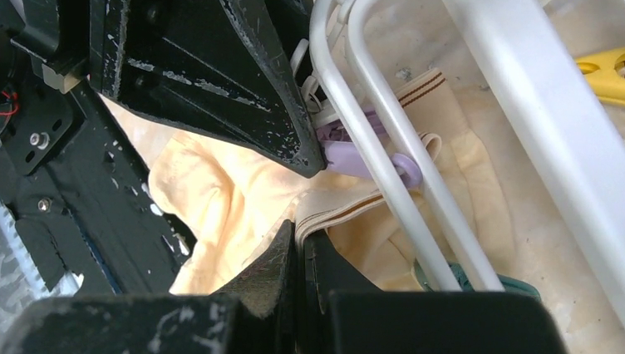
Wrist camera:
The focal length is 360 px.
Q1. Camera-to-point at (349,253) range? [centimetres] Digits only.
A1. 16.5

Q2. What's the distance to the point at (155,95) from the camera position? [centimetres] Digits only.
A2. 13.0

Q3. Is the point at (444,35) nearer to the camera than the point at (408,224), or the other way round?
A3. point at (408,224)

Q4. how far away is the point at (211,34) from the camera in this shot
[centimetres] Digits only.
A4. 10.9

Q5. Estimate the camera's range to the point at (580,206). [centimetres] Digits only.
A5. 11.6

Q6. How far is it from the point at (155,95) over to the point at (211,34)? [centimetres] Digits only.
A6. 3.6

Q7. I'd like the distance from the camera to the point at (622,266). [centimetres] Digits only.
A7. 11.3

